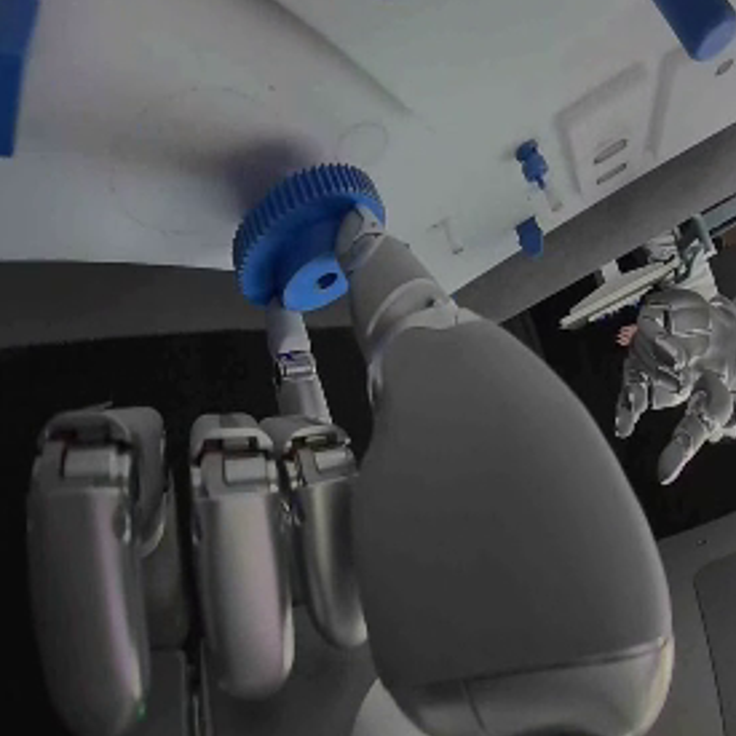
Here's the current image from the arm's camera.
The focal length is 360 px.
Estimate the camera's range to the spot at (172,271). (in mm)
About 157 millimetres from the camera.

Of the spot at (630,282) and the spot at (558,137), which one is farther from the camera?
The spot at (630,282) lies farther out.

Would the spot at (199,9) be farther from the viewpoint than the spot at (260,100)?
no

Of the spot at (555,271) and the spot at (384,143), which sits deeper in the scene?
The spot at (555,271) is further.

